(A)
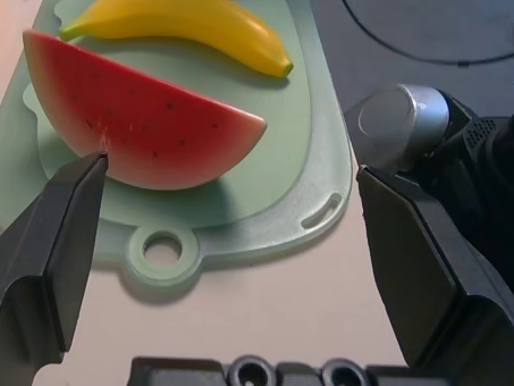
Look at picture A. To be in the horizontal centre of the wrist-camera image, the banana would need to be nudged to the right.
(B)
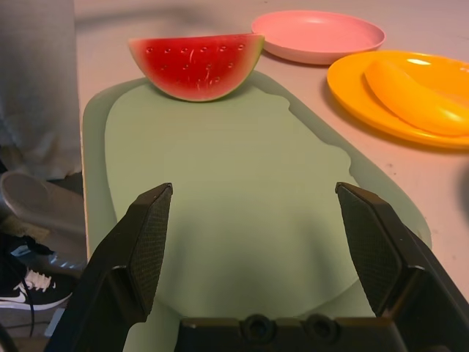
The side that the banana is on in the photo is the right.
